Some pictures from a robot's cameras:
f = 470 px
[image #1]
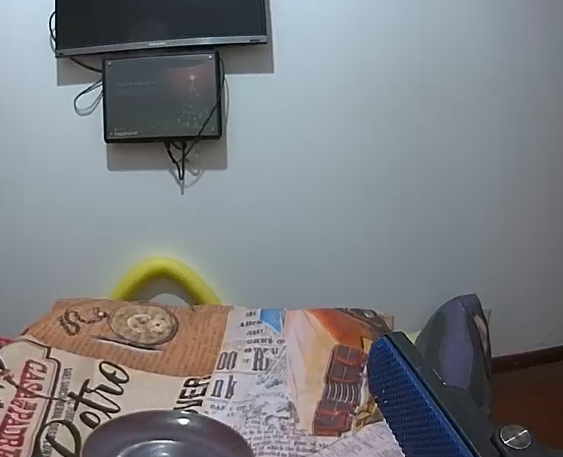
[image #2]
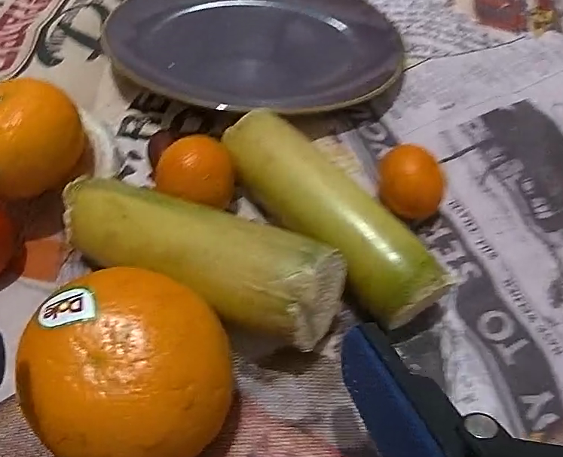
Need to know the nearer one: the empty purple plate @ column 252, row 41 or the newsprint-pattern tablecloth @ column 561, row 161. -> The newsprint-pattern tablecloth
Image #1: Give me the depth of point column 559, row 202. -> 1.72 m
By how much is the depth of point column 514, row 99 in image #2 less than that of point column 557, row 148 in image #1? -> 1.42 m
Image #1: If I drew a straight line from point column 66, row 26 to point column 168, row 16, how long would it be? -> 0.36 m
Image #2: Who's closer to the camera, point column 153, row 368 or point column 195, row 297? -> Point column 153, row 368
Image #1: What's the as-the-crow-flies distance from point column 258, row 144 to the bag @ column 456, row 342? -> 0.96 m
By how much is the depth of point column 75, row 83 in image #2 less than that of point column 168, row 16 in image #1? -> 1.12 m
